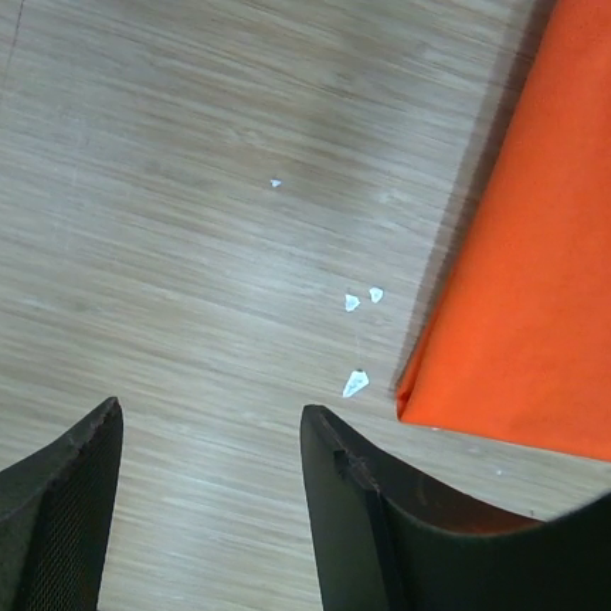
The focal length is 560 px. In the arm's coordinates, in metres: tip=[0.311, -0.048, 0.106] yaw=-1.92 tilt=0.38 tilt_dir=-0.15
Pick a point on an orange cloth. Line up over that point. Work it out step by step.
Orange cloth: pixel (549, 348)
Where the gripper would land: (235, 278)
Error right in the image ~ 0.130 m
Error up in the image ~ -0.021 m
Image right, in the arm's axes = (cos(yaw), sin(yaw)) = (cos(-1.92), sin(-1.92)) = (-0.342, -0.940)
Image up, in the arm's axes = (-sin(yaw), cos(yaw)) = (0.940, -0.342)
Move = error right * image right + error up * image up = 0.130 * (-0.342, -0.940) + (-0.021) * (0.940, -0.342) = (-0.064, -0.115) m
Target = tip + move = (0.311, -0.048) + (-0.064, -0.115) = (0.247, -0.163) m
Length of the move = sqrt((-0.064)**2 + (-0.115)**2) = 0.132 m
Lined up to begin with (within 0.02 m)? 0.132 >= 0.02, so no
